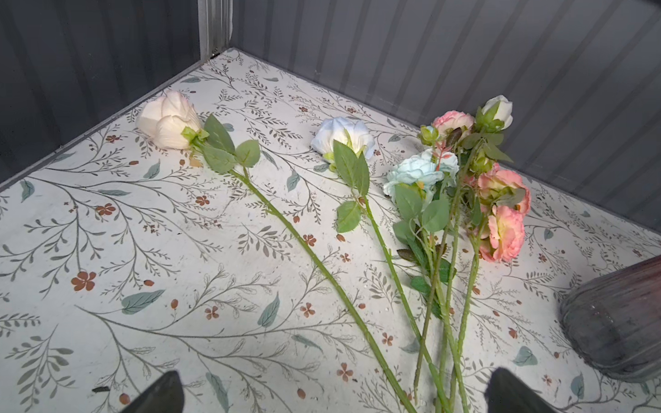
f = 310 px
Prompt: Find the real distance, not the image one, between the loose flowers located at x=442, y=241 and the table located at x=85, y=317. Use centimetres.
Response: Approx. 35.1cm.

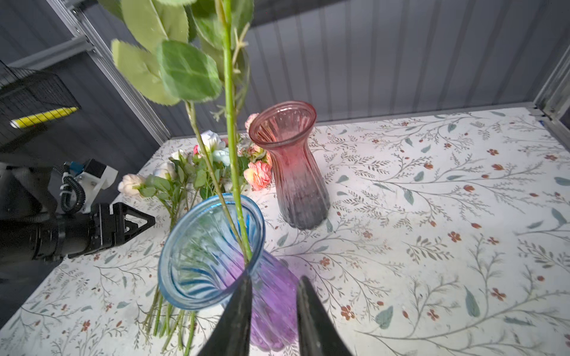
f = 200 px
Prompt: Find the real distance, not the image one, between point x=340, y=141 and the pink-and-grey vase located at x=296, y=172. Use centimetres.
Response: Approx. 28.7cm.

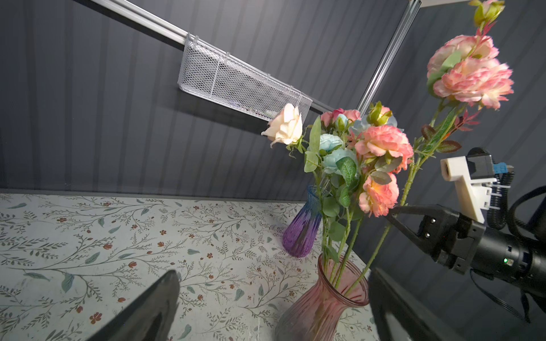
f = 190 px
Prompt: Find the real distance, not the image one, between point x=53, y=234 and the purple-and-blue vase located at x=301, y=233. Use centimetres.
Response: Approx. 61.3cm.

